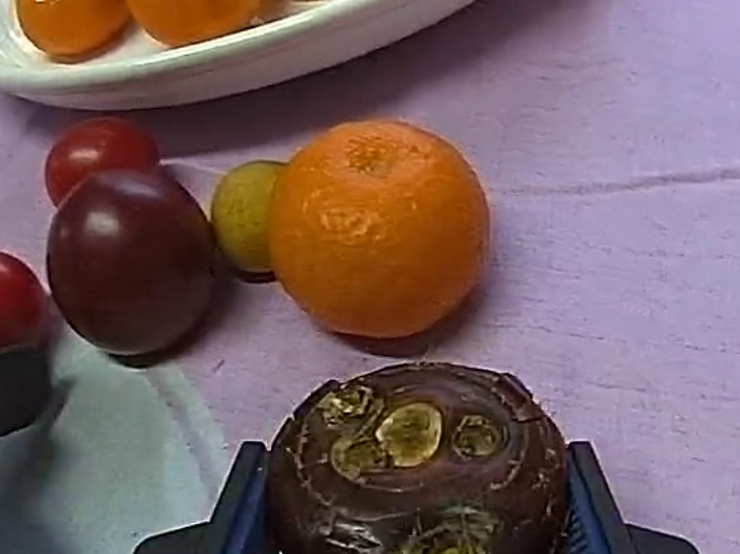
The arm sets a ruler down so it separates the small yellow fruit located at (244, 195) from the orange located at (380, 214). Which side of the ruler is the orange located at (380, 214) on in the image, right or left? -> right
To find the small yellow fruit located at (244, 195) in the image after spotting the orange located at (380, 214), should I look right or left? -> left
